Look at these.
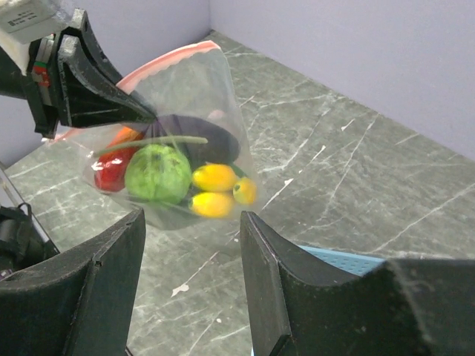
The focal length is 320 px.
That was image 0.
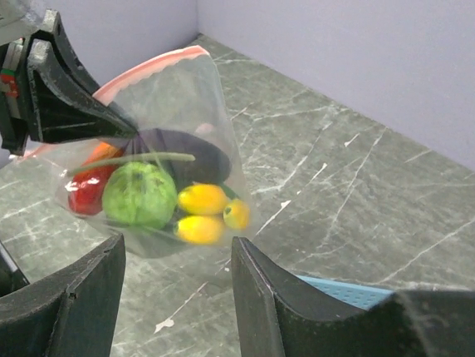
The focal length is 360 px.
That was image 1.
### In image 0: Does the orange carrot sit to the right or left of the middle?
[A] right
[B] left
[B]

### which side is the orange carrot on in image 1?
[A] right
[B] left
[B]

